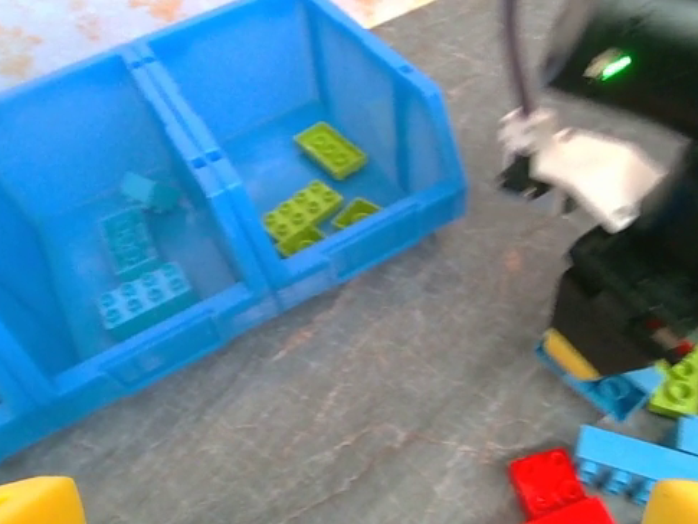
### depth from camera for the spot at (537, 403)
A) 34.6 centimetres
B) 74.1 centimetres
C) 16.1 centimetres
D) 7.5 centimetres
A)

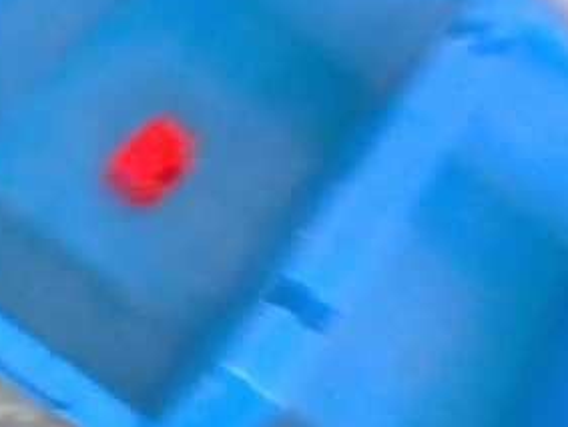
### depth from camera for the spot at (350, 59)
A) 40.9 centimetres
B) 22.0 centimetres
A)

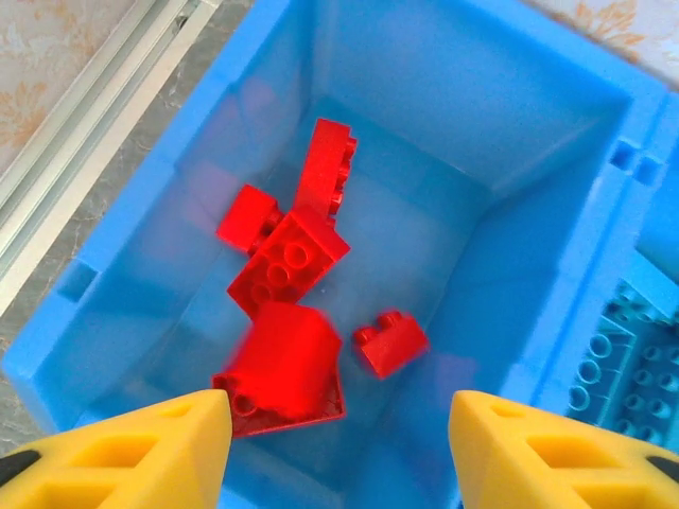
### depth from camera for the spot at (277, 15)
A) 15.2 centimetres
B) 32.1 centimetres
A)

